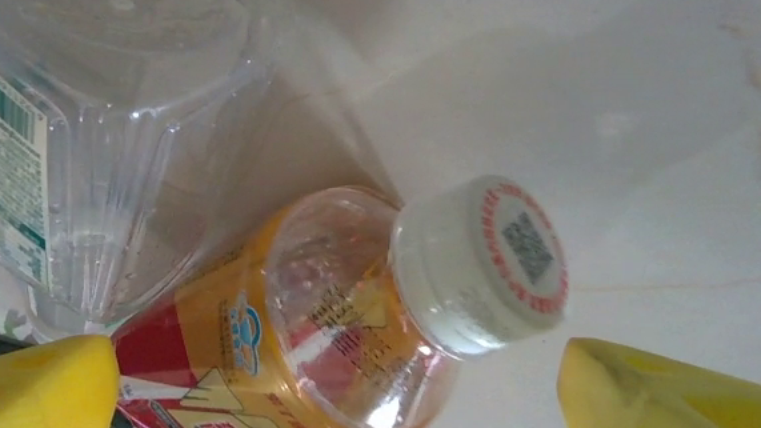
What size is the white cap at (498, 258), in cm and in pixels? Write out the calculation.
Real size ≈ 3.2 cm
Opposite edges: (402, 293), (556, 238)
Size in pixels = √((556 − 402)² + (293 − 238)²) = 164 px
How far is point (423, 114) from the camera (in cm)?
11.7
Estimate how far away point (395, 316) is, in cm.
10.9
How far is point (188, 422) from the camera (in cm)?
13.2
